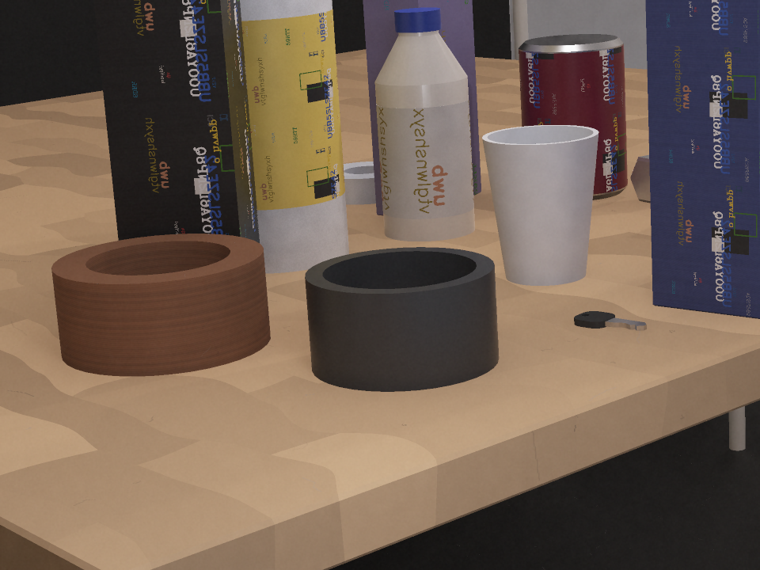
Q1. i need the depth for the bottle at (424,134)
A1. 43.0 inches.

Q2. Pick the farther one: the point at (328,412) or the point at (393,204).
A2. The point at (393,204).

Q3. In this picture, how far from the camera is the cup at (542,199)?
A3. 37.9 inches.

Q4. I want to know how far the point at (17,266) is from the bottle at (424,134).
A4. 11.0 inches.

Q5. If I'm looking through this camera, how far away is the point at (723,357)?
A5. 32.6 inches.

